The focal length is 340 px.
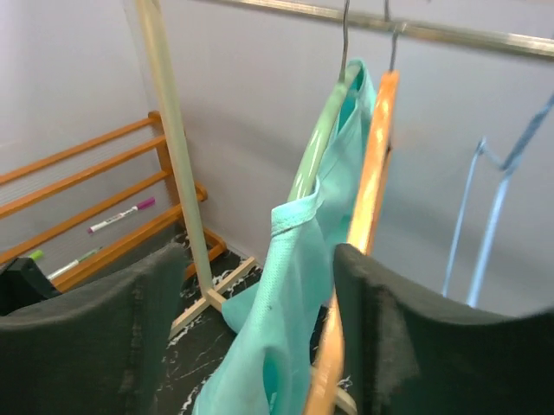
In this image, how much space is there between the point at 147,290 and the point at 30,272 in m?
0.304

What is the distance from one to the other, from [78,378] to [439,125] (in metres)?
0.454

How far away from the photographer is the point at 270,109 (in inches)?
22.37

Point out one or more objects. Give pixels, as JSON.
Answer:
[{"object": "rail", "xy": [450, 33]}, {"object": "pale mint plastic hanger", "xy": [313, 151]}]

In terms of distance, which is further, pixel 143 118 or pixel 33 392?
pixel 143 118

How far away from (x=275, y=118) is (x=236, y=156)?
137mm

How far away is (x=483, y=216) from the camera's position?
0.446 metres

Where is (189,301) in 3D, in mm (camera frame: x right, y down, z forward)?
(-184, 189, 708)

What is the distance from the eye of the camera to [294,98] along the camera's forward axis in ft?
1.735

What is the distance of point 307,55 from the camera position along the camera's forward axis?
482mm

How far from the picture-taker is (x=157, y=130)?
27.43 inches

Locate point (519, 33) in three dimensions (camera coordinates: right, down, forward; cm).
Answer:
(24.2, -17.8, 33.7)

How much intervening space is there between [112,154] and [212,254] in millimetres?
298

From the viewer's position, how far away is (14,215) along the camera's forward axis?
58.5 centimetres

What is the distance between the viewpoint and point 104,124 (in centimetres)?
68.0

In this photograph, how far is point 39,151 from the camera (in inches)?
23.87

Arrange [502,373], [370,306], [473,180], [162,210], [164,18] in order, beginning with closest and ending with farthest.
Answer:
1. [502,373]
2. [370,306]
3. [473,180]
4. [164,18]
5. [162,210]

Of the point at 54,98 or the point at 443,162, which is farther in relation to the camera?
the point at 54,98
